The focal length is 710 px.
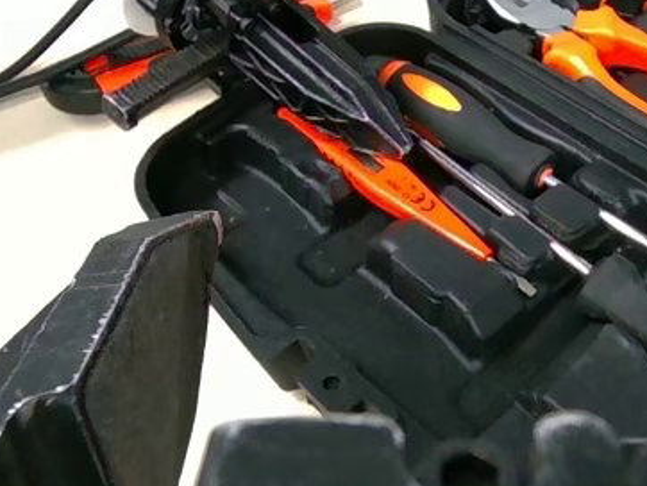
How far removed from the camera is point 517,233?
23.1 centimetres

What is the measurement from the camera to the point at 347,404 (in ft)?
0.657

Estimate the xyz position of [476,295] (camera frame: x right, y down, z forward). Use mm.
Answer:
(48, 16, 221)

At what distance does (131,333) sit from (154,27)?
0.223 m

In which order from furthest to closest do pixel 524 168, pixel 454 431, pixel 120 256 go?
pixel 524 168
pixel 454 431
pixel 120 256

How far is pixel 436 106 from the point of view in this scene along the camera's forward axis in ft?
0.878

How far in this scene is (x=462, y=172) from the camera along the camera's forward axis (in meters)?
0.252

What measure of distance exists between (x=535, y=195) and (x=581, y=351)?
0.222 feet

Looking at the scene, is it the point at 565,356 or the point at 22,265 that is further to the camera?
the point at 22,265

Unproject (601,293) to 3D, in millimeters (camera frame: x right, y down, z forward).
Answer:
(85, 15, 211)

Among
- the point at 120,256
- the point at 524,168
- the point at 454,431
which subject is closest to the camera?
the point at 120,256

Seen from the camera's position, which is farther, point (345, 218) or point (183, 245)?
point (345, 218)

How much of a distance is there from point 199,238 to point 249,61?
18.8 centimetres

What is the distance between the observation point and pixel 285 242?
0.844 ft

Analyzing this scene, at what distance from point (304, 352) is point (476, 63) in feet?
0.452

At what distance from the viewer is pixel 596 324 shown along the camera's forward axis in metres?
0.211

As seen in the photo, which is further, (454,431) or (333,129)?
(333,129)

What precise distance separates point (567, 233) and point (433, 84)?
8.2cm

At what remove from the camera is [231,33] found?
0.263 m

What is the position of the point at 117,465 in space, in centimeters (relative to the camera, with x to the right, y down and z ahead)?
(-1.8, 2.0, 6.6)

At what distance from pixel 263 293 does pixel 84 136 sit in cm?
12.9

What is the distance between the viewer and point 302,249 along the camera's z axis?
254 mm

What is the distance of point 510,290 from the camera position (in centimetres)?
22.2
